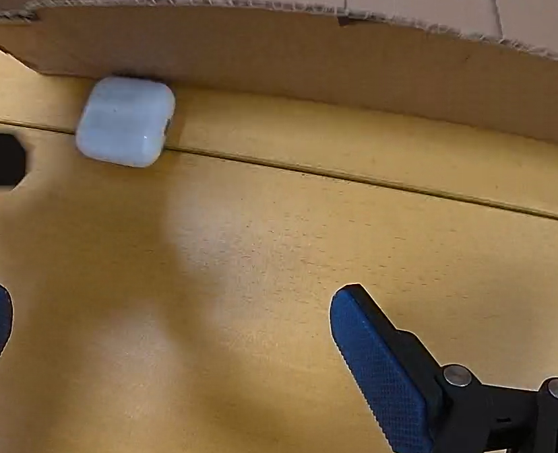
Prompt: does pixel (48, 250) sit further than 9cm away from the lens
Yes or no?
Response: Yes

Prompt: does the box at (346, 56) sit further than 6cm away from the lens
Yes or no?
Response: Yes

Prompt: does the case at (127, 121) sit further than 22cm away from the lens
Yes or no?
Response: No

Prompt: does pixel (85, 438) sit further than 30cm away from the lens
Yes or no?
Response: No

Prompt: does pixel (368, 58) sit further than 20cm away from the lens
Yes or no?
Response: No

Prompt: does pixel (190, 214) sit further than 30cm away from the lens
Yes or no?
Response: No

